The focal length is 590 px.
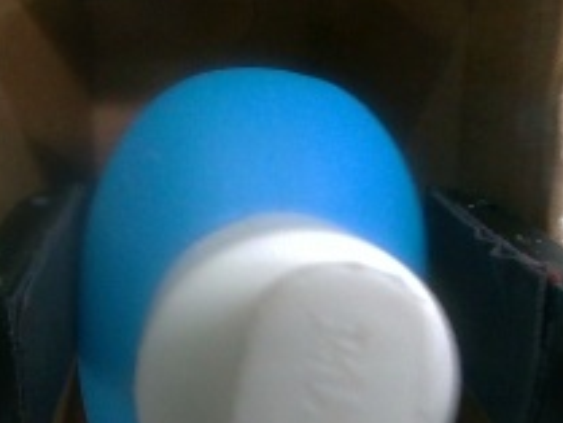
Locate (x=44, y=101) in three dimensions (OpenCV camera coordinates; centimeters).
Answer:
(-6.3, -2.9, 14.8)

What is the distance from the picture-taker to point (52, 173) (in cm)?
15.6

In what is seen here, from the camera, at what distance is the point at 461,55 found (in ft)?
0.391

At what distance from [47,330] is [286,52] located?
0.622 ft

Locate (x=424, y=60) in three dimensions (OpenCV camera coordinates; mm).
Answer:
(32, -34, 136)

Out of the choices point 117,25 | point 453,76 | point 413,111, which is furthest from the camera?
point 117,25

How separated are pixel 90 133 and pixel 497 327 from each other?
0.178m

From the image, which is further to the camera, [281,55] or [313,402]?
[281,55]

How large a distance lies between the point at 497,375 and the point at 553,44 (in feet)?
0.162

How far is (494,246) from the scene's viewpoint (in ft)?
0.267

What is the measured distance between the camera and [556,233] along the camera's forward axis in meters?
0.082

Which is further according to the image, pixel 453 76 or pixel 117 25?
pixel 117 25

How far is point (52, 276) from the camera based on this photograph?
76mm

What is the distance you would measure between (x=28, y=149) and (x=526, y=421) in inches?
4.34

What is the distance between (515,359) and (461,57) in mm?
63

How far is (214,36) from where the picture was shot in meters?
0.238

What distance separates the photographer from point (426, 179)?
135 mm

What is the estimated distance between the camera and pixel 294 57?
243 mm

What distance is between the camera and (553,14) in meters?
0.092

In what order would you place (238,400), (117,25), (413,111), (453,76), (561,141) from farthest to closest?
1. (117,25)
2. (413,111)
3. (453,76)
4. (561,141)
5. (238,400)

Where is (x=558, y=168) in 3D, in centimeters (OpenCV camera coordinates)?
(4.1, -0.7, 9.4)

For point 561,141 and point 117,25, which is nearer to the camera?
point 561,141
